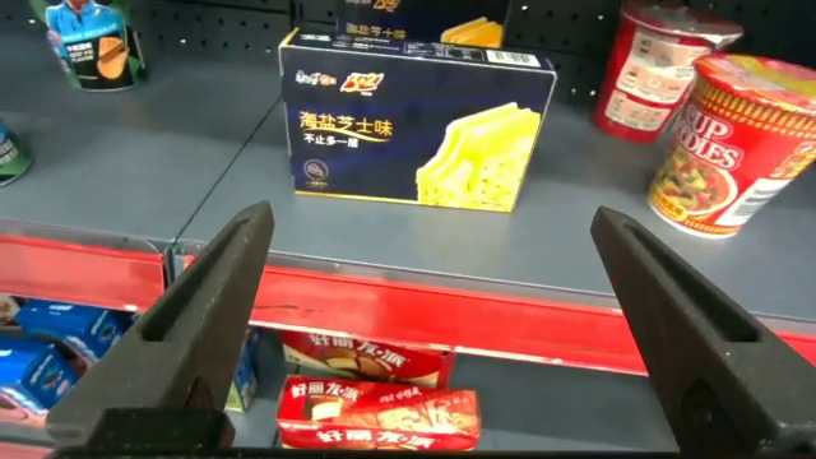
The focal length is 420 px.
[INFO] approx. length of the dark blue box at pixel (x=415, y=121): 16cm
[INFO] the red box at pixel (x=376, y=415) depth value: 49cm
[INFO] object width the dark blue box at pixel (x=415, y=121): 10cm
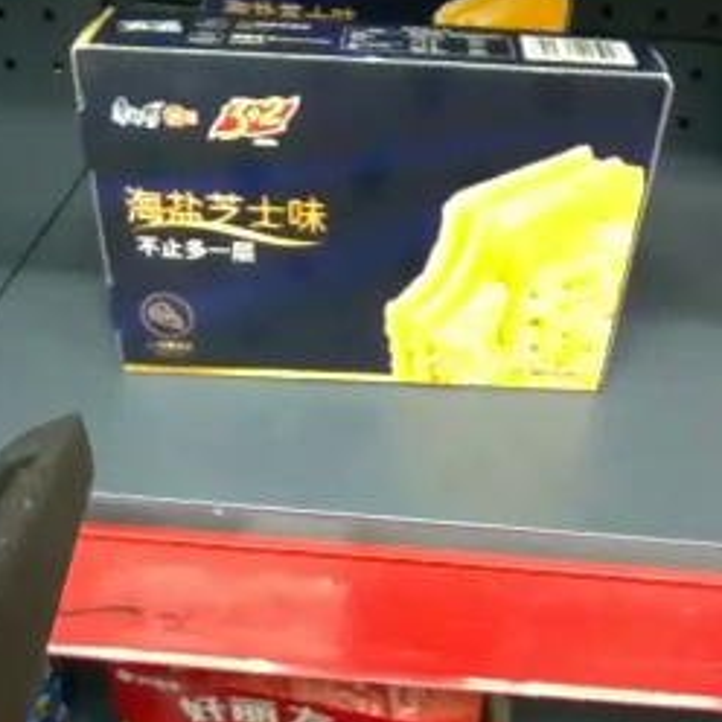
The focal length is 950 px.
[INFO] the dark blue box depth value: 27cm
